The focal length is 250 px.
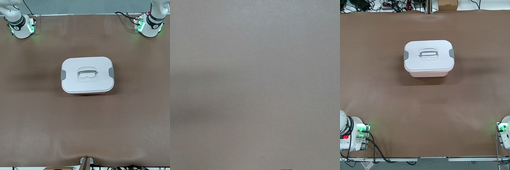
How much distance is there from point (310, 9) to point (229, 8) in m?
0.184

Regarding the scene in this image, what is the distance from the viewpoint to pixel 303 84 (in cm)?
61.4

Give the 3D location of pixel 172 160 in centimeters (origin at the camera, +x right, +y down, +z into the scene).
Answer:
(-21.7, 20.1, 62.5)

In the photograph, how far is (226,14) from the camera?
0.563 metres

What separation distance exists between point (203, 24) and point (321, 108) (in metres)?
0.353

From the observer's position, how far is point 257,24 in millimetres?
575

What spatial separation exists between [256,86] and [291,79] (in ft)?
0.281

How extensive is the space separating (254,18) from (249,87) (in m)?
0.164

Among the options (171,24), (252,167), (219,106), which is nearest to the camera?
(171,24)

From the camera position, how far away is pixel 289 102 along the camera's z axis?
620mm

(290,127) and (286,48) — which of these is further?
(290,127)

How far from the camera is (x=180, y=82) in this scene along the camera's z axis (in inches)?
23.03

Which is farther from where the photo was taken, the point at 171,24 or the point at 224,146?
the point at 224,146

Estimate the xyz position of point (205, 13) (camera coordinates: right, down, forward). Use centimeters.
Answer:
(-11.5, -16.5, 55.8)

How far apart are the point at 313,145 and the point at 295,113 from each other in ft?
0.322

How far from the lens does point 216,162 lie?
0.637m

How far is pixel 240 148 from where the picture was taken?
63.4 cm

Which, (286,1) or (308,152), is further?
(308,152)

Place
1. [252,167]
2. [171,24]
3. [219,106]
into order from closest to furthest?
[171,24], [219,106], [252,167]

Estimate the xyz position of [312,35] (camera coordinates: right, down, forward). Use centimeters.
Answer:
(13.1, -11.6, 59.1)

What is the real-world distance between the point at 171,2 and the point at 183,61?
138 mm

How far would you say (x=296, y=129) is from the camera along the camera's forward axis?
636mm

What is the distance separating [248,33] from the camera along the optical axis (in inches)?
22.70
